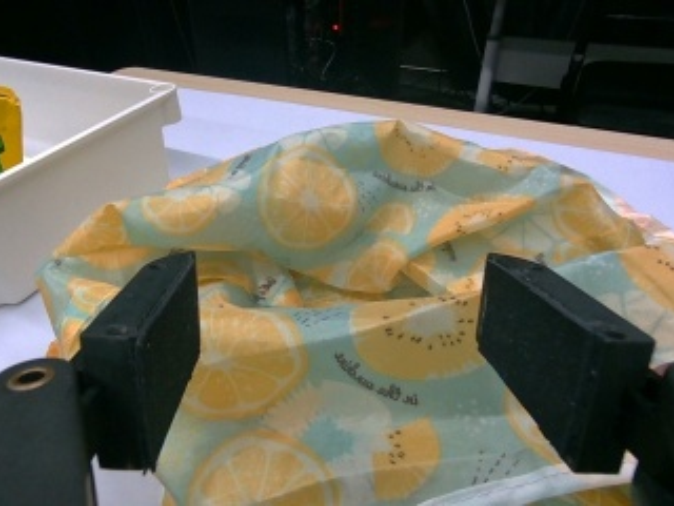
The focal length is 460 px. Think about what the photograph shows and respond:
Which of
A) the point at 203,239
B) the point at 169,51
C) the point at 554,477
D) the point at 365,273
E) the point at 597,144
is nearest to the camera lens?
the point at 554,477

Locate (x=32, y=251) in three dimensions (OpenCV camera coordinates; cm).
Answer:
(-18.0, -0.1, 25.6)

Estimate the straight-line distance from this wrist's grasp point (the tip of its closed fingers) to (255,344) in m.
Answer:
0.043

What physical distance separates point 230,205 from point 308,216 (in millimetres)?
38

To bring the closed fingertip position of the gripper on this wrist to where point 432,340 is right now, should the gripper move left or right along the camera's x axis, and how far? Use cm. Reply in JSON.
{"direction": "right", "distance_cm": 3.0}

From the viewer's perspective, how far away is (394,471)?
13.9 centimetres

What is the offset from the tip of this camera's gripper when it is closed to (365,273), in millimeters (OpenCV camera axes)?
(15, 4, 128)

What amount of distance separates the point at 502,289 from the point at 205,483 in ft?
0.362

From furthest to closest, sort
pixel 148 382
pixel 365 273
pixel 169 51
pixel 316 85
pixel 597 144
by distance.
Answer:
pixel 316 85
pixel 169 51
pixel 597 144
pixel 365 273
pixel 148 382

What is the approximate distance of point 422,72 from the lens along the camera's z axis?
213.6cm

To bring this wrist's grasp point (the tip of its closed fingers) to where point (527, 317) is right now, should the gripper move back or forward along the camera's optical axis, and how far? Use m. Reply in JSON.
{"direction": "back", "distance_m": 0.025}

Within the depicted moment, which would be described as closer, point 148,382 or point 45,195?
point 148,382

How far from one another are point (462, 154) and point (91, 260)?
0.588 ft

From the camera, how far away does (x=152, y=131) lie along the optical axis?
316mm

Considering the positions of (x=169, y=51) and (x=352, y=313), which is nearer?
(x=352, y=313)

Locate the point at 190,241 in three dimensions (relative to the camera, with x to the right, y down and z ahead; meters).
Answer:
(-0.066, -0.005, 0.200)

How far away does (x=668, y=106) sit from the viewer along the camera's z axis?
3.226 feet

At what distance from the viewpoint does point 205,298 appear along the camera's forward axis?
200 mm

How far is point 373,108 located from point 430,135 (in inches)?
11.77

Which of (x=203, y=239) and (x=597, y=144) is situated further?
(x=597, y=144)

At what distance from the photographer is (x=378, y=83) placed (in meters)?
1.820

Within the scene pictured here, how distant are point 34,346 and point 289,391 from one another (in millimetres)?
173

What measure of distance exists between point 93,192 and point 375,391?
232 mm

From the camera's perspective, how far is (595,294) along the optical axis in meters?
0.158

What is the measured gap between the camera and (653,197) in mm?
347

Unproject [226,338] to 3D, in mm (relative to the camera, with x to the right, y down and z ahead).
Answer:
(-35, 27, 141)

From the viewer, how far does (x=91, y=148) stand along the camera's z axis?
268 mm
